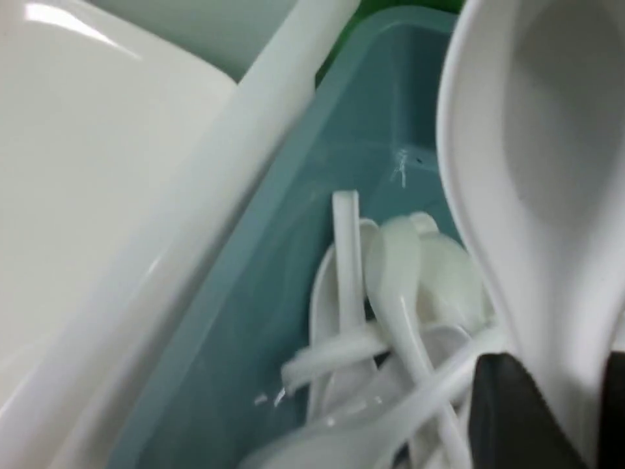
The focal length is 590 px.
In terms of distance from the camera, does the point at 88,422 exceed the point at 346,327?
No
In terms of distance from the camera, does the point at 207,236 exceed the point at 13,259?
No
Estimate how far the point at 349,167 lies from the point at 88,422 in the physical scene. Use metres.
Just about 0.181 m.
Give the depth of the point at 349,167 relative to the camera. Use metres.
Approximately 0.329 m.
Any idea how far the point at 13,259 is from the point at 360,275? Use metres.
That's roughly 0.186 m.
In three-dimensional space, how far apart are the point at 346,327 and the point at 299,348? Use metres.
About 0.037 m.
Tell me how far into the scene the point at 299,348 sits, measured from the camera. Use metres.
0.324 m.
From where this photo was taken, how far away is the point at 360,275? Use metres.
Roughly 0.303 m from the viewpoint.
